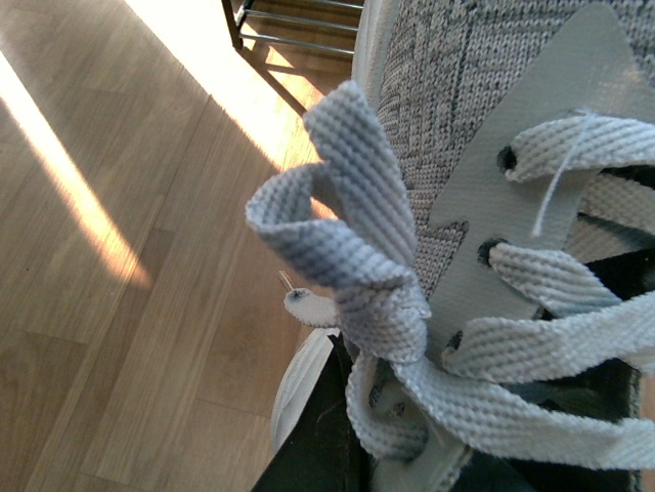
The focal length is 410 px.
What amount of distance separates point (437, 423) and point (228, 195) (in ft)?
1.913

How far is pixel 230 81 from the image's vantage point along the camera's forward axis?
68.3cm

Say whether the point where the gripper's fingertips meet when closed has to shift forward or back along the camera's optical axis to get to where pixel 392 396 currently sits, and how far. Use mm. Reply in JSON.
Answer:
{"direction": "back", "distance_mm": 32}

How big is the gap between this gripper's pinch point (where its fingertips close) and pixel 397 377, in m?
0.037

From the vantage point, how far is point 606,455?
0.197ft

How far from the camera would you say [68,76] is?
710 mm

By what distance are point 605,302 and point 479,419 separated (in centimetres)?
2.7

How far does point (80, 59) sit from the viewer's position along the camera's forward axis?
2.362 ft

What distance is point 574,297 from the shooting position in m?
0.063

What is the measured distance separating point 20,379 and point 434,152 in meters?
0.652

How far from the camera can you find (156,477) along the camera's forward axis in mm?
486

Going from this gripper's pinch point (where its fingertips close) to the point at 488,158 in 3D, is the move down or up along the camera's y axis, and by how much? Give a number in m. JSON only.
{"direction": "up", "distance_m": 0.037}

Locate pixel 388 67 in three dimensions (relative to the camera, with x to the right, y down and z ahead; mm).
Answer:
(14, -44, 96)

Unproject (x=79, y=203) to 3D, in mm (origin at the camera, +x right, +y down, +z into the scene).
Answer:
(-380, -74, 622)

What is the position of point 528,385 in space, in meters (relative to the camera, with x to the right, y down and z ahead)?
(0.033, 0.022, 0.067)

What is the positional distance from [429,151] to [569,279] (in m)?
0.034

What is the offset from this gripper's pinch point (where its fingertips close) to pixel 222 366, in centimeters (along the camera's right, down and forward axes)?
(-14.3, 12.6, 42.3)

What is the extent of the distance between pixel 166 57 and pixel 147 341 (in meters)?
0.488

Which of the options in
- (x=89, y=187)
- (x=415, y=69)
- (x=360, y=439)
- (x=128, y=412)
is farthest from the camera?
(x=89, y=187)

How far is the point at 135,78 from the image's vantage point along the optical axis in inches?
27.46

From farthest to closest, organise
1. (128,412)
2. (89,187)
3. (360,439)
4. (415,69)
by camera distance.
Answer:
(89,187)
(128,412)
(415,69)
(360,439)

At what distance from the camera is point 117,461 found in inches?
19.45

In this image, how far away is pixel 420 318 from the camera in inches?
2.44

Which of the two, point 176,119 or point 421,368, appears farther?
point 176,119

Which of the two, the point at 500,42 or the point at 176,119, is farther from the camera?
the point at 176,119

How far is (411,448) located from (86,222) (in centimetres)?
66.7

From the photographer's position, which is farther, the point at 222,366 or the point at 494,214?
the point at 222,366
